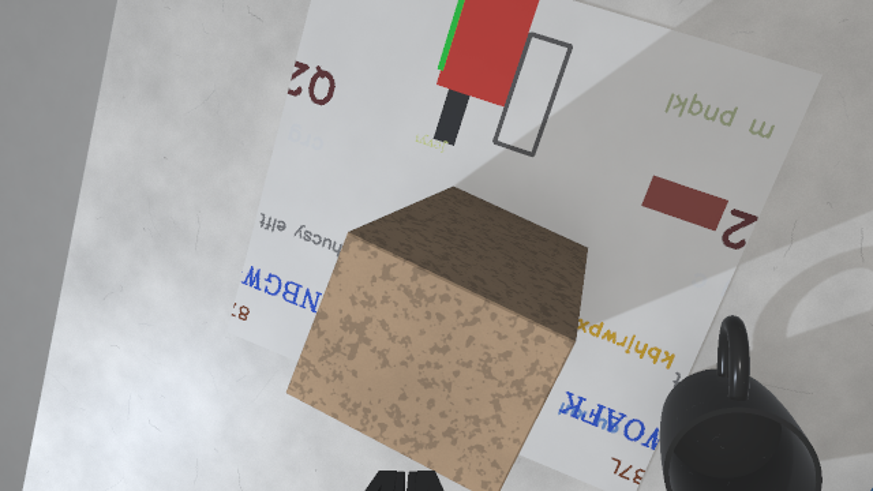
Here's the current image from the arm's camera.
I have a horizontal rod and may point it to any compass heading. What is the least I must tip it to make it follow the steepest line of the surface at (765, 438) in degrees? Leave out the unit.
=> 0
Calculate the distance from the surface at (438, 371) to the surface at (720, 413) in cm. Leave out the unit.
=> 18
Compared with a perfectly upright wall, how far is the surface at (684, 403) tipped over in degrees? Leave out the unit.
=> 2
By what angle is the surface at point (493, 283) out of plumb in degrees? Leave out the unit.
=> 0
